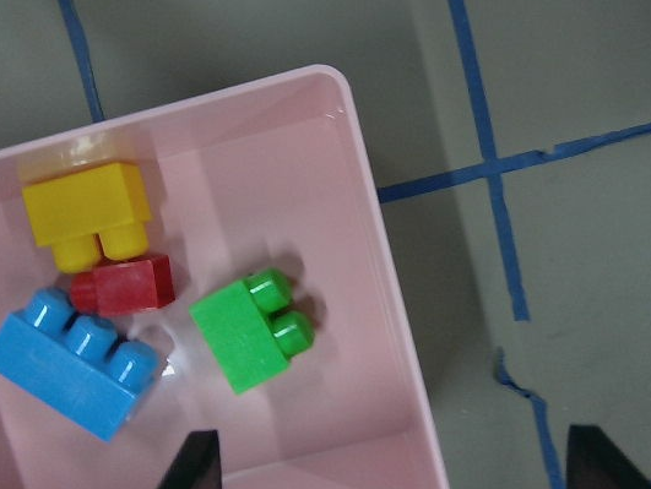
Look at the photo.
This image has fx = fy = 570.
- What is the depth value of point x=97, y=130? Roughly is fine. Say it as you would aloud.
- Two hundred seventy-five millimetres.
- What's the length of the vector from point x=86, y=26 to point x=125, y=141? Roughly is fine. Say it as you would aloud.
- One hundred nineteen millimetres.
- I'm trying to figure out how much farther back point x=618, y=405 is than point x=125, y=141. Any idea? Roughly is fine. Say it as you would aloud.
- Seventy-two millimetres.
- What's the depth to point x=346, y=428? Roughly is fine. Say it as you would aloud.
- Three hundred ninety millimetres.
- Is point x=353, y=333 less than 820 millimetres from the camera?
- Yes.
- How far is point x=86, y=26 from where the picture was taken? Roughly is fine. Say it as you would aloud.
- Three hundred seventy-three millimetres.
